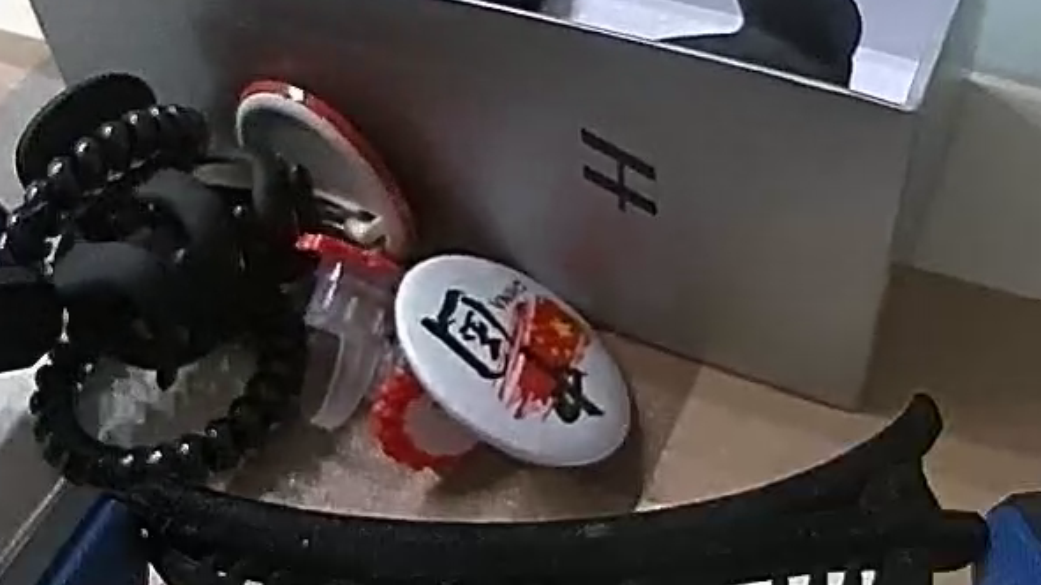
Input: Turning the image 90 degrees clockwise, in which half would the grey box @ (705,161) land, top or bottom?
Output: bottom
Input: Hit the grey box @ (705,161) sideways toward the farthest side edge of the frame. Which way is that, right or left?
Output: left
